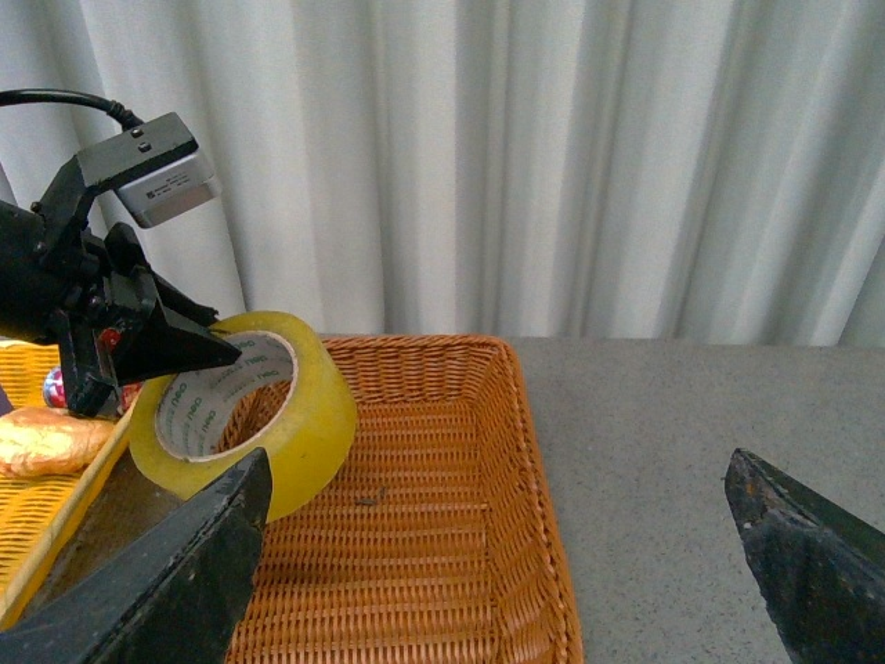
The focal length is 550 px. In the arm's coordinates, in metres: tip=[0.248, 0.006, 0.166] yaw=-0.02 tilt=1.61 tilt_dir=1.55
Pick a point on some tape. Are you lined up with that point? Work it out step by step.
Tape: at (297, 422)
Where the gripper would land if it went straight down: below the image
Offset right in the image ≈ -0.082 m
Offset up in the image ≈ 0.142 m
Image right, in the arm's axes = (cos(yaw), sin(yaw)) = (cos(-0.02), sin(-0.02)) = (1.000, -0.020)
Image up, in the arm's axes = (-sin(yaw), cos(yaw)) = (0.020, 1.000)
Move = offset right × image right + offset up × image up = -0.082 × (1.000, -0.020) + 0.142 × (0.020, 1.000) = (-0.079, 0.144) m
New position = tip + move = (0.248, 0.006) + (-0.079, 0.144) = (0.169, 0.150) m
Distance to move = √((-0.079)² + 0.144²) = 0.164 m
Lined up (within 0.02 m)? 0.164 ≥ 0.02, so no
